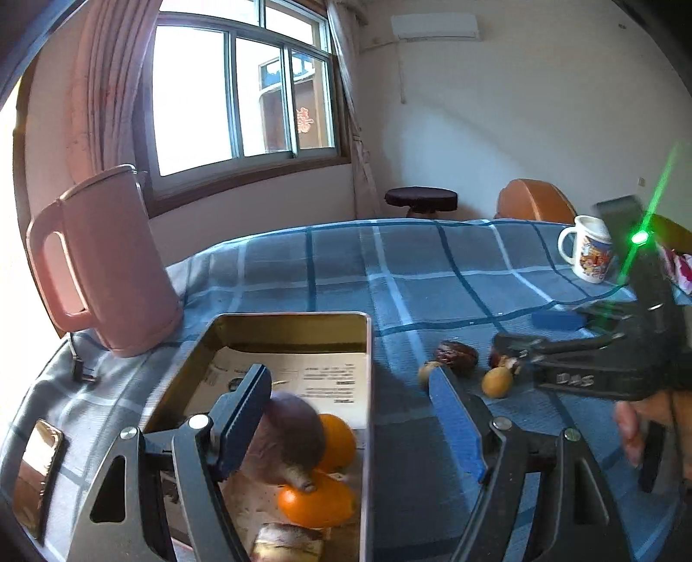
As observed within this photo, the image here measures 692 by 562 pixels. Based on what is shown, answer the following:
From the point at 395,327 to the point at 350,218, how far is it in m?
2.30

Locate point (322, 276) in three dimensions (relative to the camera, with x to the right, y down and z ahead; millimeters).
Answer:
(-35, -30, 362)

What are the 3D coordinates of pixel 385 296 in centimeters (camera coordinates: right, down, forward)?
(4.6, -0.2, 32.5)

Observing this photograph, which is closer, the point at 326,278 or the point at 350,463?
the point at 350,463

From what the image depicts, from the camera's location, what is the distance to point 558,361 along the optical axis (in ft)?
0.38

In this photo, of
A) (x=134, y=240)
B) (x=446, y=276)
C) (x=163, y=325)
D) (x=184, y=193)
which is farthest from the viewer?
(x=184, y=193)

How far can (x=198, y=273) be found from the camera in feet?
1.24

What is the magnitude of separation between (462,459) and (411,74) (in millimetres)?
2806

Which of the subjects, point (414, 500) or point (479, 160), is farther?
point (479, 160)

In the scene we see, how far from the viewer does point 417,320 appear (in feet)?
0.92

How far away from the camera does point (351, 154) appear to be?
7.208 ft

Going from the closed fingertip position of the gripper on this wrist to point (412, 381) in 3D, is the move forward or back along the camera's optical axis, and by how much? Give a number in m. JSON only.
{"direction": "forward", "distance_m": 0.081}

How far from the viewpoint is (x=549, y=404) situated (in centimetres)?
16.4

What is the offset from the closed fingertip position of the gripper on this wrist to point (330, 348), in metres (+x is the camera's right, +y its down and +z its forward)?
(-0.017, 0.013, 0.121)

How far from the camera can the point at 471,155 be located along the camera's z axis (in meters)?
2.01

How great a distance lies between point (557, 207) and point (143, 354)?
1.60 meters

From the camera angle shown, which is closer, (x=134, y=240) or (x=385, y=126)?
(x=134, y=240)

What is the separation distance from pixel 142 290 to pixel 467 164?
8.469 feet

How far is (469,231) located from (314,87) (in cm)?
221.3

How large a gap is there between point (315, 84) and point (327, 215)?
48.34 inches

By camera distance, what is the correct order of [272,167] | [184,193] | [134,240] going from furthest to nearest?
[272,167], [184,193], [134,240]

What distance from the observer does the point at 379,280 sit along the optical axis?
0.35m

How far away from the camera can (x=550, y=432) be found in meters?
0.14

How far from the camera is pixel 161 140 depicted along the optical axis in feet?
2.65

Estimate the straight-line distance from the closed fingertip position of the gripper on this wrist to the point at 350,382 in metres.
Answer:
0.09

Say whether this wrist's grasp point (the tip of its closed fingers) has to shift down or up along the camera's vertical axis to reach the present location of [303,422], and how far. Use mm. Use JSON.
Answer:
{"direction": "down", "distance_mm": 21}

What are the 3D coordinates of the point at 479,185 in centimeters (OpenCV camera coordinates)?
(123.2, -106.1, 212.0)
